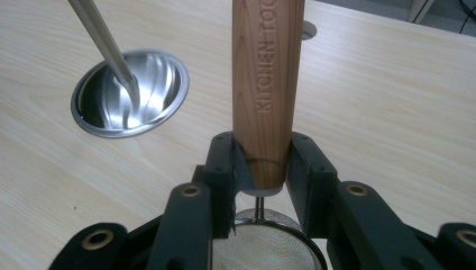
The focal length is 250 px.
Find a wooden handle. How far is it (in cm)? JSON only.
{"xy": [266, 19], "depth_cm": 7.7}
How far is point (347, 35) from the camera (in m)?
0.347
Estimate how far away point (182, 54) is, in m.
0.340
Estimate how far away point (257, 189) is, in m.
0.097
